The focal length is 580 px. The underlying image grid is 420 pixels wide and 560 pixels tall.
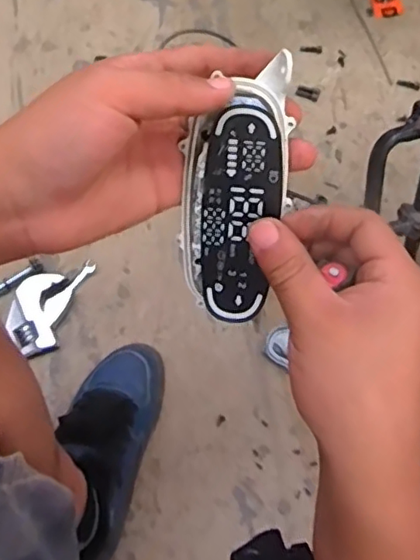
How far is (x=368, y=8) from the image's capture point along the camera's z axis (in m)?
0.941

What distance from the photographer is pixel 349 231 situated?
11.44 inches

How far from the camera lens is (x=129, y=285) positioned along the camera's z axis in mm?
842

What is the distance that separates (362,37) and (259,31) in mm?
179

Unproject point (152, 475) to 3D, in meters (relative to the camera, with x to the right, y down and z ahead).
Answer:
(-0.068, 0.228, 0.768)

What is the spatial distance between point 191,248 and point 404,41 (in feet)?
2.592

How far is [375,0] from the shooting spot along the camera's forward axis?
0.940 m

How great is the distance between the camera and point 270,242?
0.288 metres

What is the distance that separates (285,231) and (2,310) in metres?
0.636

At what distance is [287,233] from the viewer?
0.287 meters

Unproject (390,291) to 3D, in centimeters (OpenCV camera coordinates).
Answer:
(8.4, 0.4, 27.0)

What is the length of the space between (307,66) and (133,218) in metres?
0.730

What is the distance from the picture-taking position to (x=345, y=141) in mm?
873

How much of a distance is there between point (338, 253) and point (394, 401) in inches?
3.24

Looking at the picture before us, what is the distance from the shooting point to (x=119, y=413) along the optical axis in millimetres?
689

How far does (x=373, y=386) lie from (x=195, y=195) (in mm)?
125

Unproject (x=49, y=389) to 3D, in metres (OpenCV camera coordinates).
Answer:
(-0.207, 0.134, 0.809)

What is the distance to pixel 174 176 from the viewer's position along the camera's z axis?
0.301 meters
